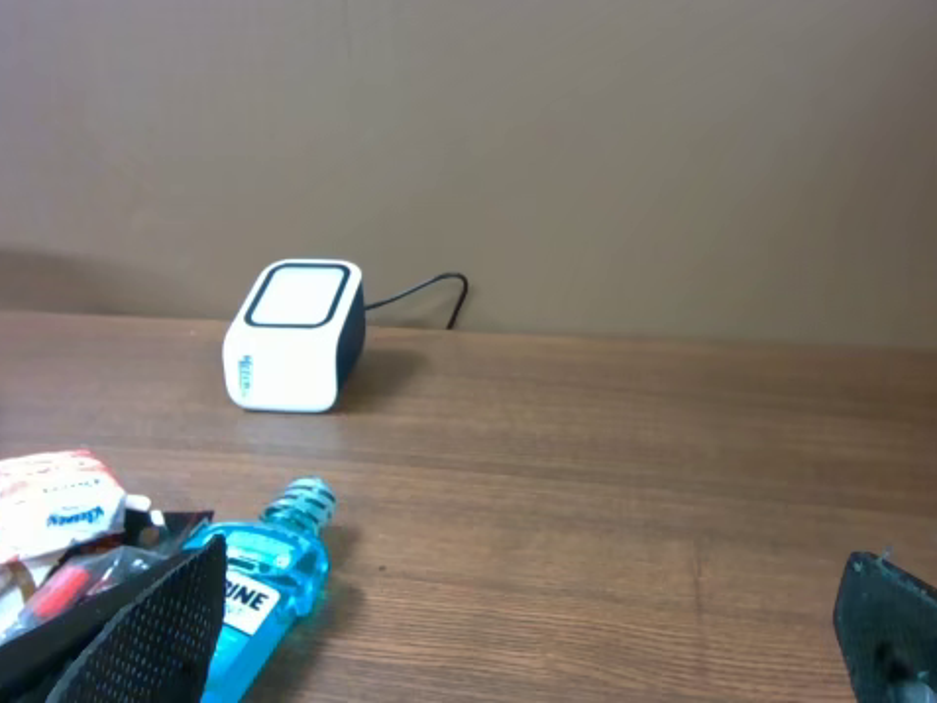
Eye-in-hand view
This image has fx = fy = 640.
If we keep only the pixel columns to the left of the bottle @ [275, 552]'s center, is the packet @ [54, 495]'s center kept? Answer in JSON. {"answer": "yes"}
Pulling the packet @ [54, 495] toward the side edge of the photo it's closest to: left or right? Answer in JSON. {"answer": "left"}
